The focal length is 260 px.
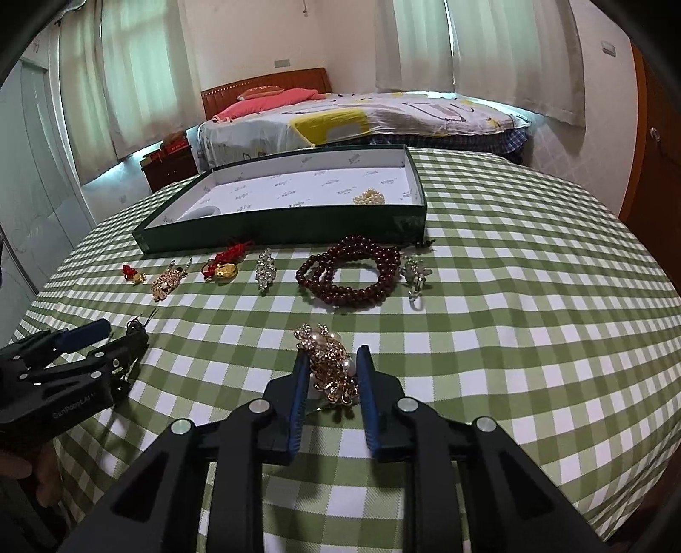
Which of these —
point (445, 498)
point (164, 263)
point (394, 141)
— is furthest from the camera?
point (394, 141)

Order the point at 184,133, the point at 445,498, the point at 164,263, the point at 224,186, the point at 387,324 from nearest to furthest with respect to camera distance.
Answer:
the point at 445,498 < the point at 387,324 < the point at 164,263 < the point at 224,186 < the point at 184,133

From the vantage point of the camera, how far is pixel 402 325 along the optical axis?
149 millimetres

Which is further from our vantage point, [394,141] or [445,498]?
[394,141]

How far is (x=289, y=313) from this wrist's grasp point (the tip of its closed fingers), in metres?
0.05

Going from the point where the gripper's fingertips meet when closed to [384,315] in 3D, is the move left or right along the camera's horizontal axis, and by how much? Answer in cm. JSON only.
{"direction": "right", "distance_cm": 3.1}

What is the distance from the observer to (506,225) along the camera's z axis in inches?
8.41

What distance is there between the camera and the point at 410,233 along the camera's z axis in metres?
0.20

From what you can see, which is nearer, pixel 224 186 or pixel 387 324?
pixel 387 324

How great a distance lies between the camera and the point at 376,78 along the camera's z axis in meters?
1.65

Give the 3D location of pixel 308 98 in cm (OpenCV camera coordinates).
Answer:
(-20.0, -169.0, 180.4)

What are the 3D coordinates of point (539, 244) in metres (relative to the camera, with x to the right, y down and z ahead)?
(0.198, -0.046, 0.187)

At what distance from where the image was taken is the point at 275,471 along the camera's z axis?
96mm

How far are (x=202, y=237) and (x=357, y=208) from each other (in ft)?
0.52

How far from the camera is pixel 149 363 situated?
0.15m

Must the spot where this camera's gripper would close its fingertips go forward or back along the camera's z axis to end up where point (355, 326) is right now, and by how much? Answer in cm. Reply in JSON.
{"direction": "forward", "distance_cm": 2.4}

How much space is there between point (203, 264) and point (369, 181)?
22.1 centimetres

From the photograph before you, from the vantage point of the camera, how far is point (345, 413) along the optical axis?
0.379 ft

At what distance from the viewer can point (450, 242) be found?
202 mm

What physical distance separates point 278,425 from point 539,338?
155mm

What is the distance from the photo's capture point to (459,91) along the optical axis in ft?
3.89

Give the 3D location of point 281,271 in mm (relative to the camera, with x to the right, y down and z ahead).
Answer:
(-40, -17, 201)

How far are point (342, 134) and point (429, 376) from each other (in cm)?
64.6

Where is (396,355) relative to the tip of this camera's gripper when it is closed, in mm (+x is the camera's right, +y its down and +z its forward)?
(34, -3, 6)

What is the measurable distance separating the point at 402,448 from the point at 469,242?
191 mm

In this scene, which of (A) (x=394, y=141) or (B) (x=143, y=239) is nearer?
(B) (x=143, y=239)

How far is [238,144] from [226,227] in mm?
880
